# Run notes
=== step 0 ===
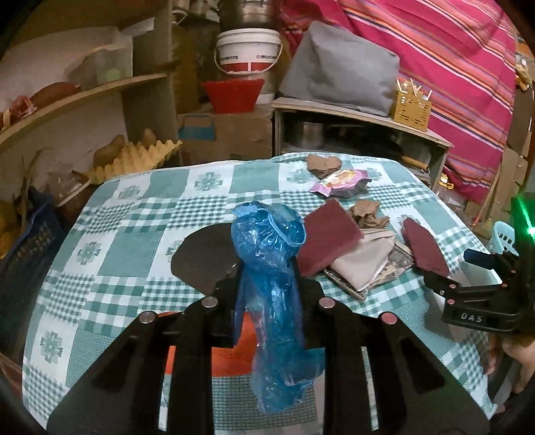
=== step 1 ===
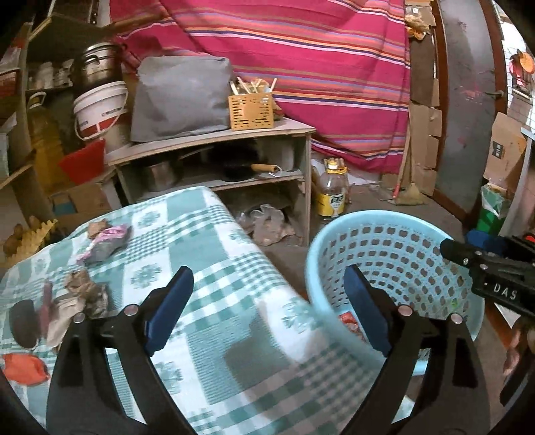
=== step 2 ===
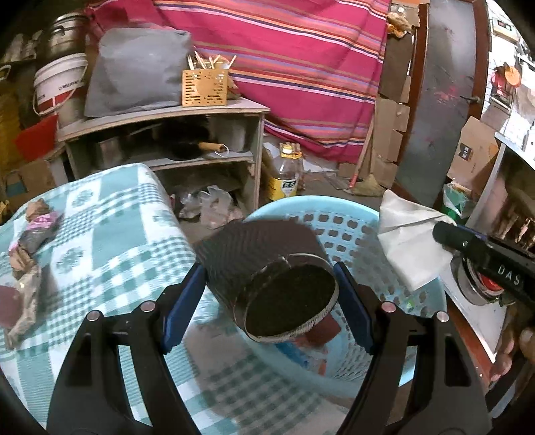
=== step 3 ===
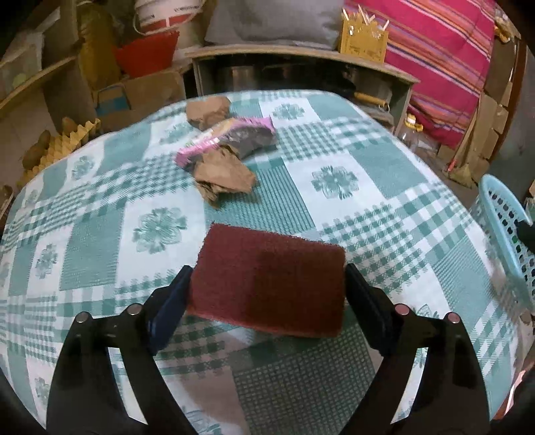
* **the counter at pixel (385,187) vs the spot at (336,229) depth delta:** 2.9 centimeters
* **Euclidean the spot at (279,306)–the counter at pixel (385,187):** 15.6 centimeters
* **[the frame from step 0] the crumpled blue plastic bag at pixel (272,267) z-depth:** 9.6 centimeters
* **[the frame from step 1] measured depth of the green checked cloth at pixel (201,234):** 30.3 centimeters
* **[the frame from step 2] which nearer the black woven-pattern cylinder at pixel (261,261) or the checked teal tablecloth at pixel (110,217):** the black woven-pattern cylinder
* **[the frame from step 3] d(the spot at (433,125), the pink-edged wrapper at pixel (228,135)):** 143.9 centimeters
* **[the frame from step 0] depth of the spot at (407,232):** 21.7 centimeters
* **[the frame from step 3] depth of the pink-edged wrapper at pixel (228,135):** 16.5 centimeters
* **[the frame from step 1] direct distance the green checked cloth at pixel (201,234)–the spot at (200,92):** 58.5 centimeters
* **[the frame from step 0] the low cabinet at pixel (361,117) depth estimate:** 62.6 centimeters
